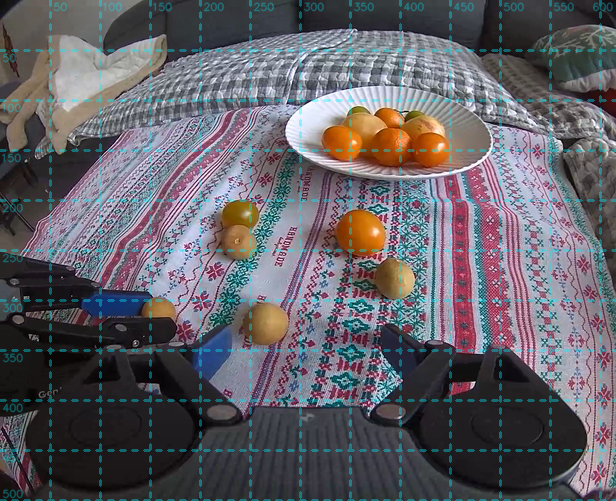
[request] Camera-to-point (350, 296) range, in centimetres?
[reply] approximately 18.9 cm
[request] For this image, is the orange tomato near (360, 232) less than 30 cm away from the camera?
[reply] yes
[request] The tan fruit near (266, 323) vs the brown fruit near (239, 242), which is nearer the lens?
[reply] the tan fruit
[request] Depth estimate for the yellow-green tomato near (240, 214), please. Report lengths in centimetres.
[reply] approximately 23.2 cm
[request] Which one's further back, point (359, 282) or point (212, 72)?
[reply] point (212, 72)
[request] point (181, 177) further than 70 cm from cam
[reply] no
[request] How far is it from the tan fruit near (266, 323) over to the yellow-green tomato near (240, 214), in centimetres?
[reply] approximately 10.5 cm
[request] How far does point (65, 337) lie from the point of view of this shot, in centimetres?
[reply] approximately 9.8 cm
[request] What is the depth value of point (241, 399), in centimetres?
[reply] approximately 15.8 cm
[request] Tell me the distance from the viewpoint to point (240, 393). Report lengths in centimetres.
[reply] approximately 16.0 cm
